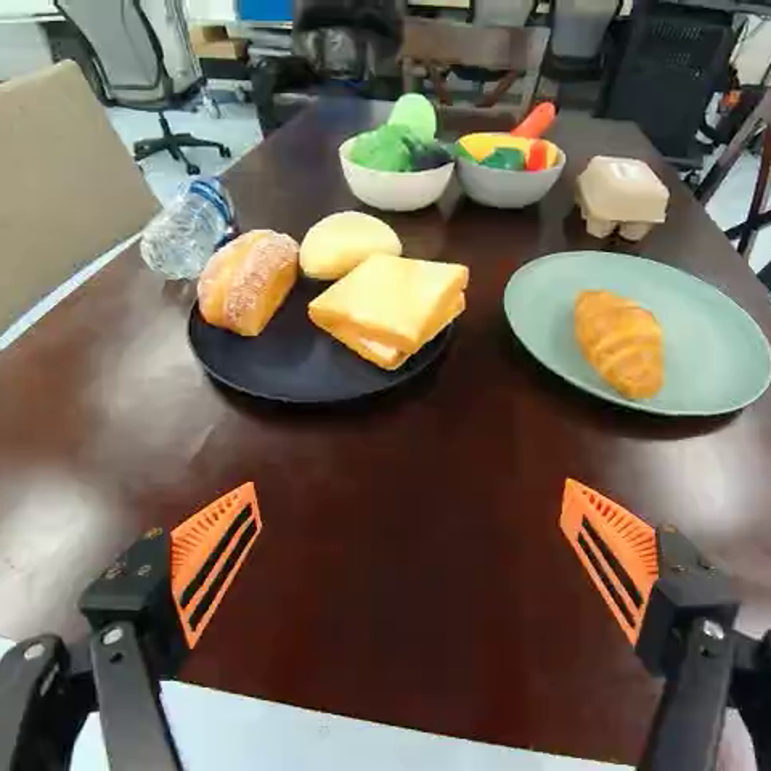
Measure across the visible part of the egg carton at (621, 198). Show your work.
Real span ~ 11.7 cm
Edge pixels: (576, 194), (667, 203)
Span in pixels = sqrt((667 - 576)**2 + (203 - 194)**2) = 91 px
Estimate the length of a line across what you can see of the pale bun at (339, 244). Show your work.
Real span ~ 10.2 cm
Edge pixels: (299, 261), (387, 226)
Span in pixels = sqrt((387 - 299)**2 + (261 - 226)**2) = 95 px
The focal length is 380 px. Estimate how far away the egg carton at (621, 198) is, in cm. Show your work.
Depth = focal length * real span / span in pixels = 380 * 11.7 / 91 = 48.9 cm
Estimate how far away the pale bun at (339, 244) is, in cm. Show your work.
Depth = focal length * real span / span in pixels = 380 * 10.2 / 95 = 40.8 cm
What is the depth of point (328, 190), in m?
0.581
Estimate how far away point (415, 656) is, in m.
0.205
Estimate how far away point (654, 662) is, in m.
0.113
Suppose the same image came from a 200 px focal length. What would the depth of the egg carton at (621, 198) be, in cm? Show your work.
Depth = focal length * real span / span in pixels = 200 * 11.7 / 91 = 25.7 cm
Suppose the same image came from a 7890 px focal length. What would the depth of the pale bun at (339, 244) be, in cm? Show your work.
Depth = focal length * real span / span in pixels = 7890 * 10.2 / 95 = 847.1 cm
